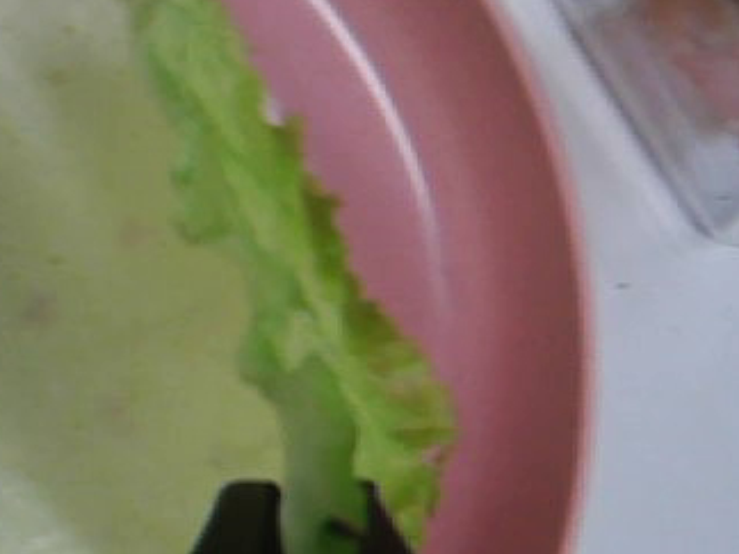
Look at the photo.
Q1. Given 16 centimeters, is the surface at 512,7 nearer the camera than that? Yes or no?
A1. No.

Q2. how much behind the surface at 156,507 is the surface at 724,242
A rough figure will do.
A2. About 9 centimeters.

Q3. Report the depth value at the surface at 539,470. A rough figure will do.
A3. About 21 centimeters.

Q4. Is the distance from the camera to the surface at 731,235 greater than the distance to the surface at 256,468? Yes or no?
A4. Yes.

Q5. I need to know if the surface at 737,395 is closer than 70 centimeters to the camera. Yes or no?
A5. Yes.

